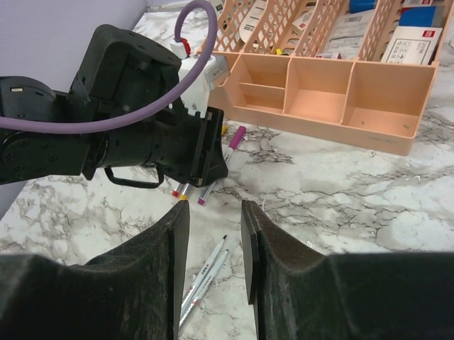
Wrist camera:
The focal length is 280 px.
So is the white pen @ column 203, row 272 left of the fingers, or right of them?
Left
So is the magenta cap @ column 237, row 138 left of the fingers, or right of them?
Right
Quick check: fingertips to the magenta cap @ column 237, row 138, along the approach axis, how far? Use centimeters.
24.0 cm
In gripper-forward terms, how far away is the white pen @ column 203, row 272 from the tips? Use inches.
2.0 in
